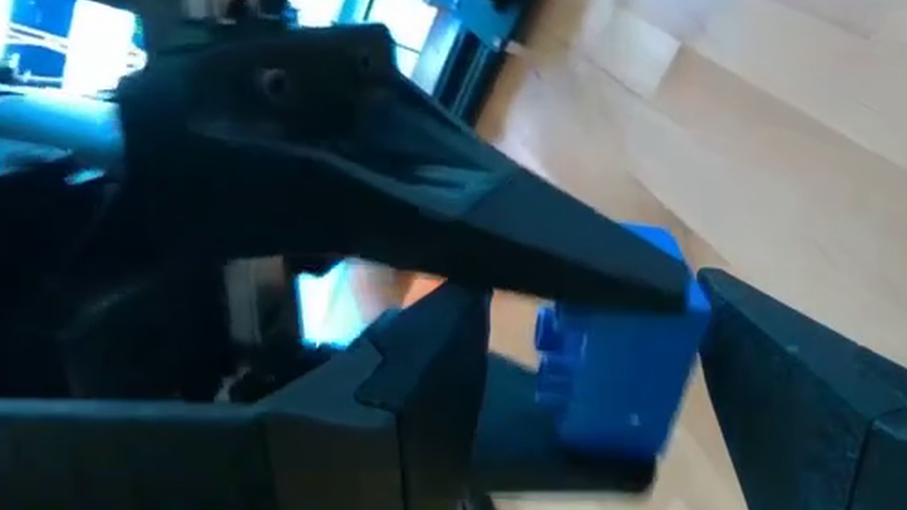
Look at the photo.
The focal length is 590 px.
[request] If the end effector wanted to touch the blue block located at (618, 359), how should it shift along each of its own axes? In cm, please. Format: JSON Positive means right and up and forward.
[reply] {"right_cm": 0.4, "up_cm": -0.9, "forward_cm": -0.7}
